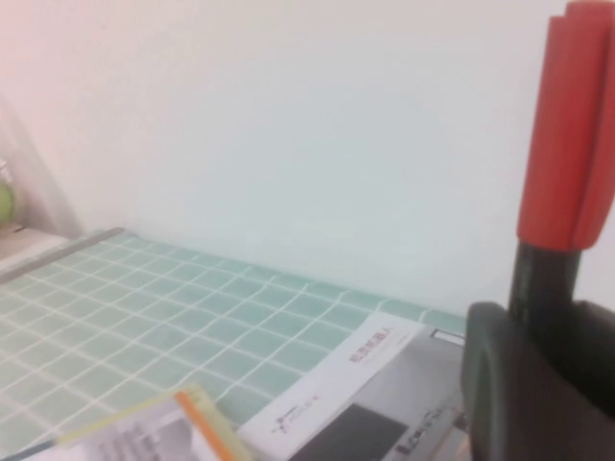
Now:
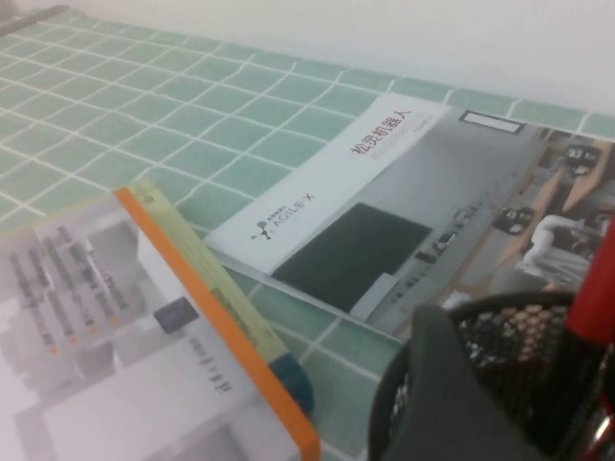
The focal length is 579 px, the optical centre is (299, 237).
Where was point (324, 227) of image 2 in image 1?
[327, 423]
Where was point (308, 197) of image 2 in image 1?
[315, 398]
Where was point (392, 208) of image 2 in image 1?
[378, 409]
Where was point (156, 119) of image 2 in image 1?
[197, 329]
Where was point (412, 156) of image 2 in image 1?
[394, 365]
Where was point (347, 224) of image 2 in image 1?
[344, 421]
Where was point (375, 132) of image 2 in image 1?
[367, 344]
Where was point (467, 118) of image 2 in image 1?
[436, 335]
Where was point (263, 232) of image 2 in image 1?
[281, 427]
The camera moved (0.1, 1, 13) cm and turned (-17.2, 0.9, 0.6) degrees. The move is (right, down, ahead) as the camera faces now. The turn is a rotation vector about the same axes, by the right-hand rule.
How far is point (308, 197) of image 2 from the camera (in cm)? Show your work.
Same point in image 1: (315, 398)
Lens distortion: small
With the camera's turn undone = (315, 398) rotated by (17.2, -0.9, -0.6) degrees = (306, 220)
Shift in y = 220 - 197 = 23 px
Pixels from centre = 220 - 237 = -17 px
Depth = (focal length * move down - pixels from centre * move ahead) / shift = (579 * 1 - (-17) * 13) / 23 = (579 - (-221)) / 23 = 800 / 23 = 34.8 cm
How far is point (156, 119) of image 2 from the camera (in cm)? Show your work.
Same point in image 1: (197, 329)
Lens distortion: small
With the camera's turn undone = (197, 329) rotated by (17.2, -0.9, -0.6) degrees = (188, 155)
Shift in y = 155 - 119 = 36 px
Pixels from centre = 155 - 237 = -82 px
Depth = (focal length * move down - pixels from centre * move ahead) / shift = (579 * 1 - (-82) * 13) / 36 = (579 - (-1066)) / 36 = 1645 / 36 = 45.7 cm
